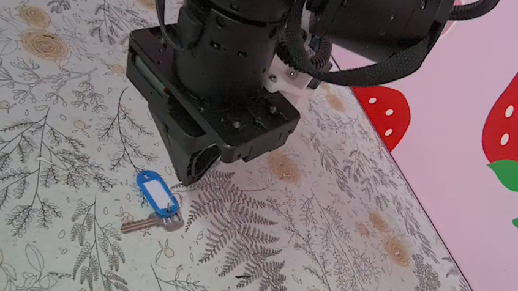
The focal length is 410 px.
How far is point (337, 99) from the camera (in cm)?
68.0
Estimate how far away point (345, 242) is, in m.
0.467
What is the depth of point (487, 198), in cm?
58.5
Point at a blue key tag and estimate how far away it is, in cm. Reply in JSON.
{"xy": [154, 189], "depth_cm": 35.9}
